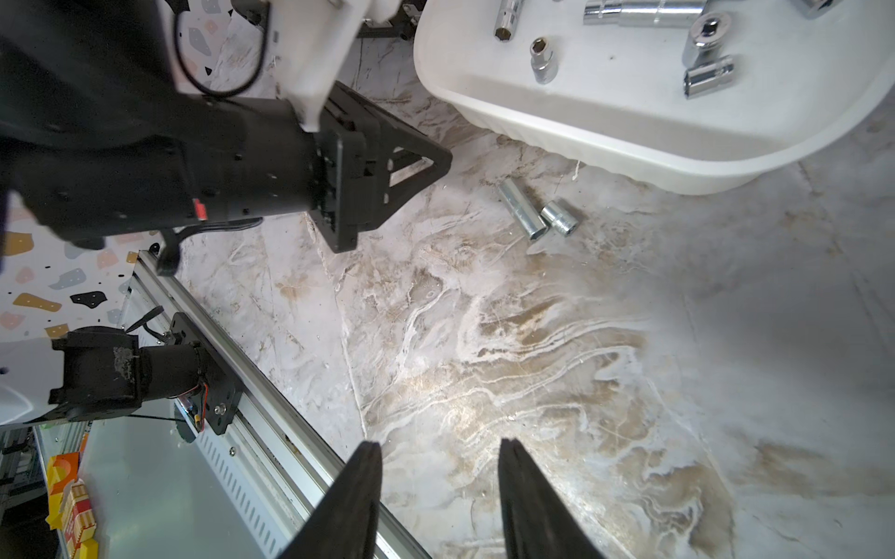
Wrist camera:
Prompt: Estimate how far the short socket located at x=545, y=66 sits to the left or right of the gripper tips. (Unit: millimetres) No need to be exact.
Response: right: 75

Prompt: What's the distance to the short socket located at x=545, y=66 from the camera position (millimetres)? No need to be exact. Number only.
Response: 231

